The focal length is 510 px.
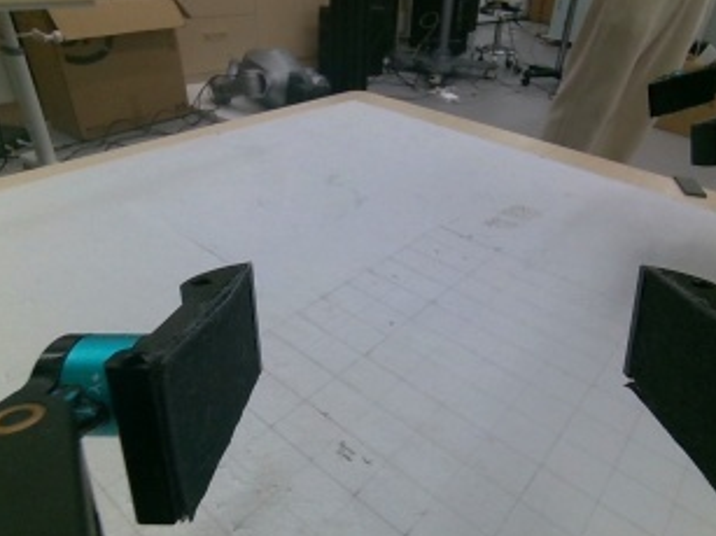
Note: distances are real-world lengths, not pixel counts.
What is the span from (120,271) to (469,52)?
4.065 m

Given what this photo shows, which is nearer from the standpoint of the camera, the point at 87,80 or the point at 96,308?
the point at 96,308

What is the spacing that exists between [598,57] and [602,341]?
3.579 feet

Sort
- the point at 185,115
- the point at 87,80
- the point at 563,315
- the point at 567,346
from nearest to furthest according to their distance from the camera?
the point at 567,346 < the point at 563,315 < the point at 87,80 < the point at 185,115

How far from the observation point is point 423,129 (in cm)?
54.6

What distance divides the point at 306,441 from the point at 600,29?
1162 millimetres

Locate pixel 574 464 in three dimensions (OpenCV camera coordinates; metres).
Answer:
(0.089, 0.081, 0.200)

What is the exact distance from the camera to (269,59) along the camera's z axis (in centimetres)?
255.7

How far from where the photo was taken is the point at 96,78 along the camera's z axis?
2174 millimetres

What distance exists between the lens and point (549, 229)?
368mm

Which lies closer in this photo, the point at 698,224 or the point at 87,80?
the point at 698,224

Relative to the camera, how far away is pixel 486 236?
1.167ft

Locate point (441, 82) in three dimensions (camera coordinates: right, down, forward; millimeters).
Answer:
(579, -1269, 3434)

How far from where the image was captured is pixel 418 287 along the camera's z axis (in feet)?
0.989

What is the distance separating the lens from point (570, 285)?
0.307 metres

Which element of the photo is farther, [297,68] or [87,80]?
[297,68]

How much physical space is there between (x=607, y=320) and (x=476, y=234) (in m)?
0.111

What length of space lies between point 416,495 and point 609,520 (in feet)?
0.238

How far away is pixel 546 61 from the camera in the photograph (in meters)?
3.791

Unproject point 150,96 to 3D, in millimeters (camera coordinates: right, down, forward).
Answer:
(-940, -781, 2374)

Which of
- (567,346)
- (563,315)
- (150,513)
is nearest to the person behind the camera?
(150,513)

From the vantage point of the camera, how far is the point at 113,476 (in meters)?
0.195

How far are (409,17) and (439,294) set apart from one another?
13.322 feet
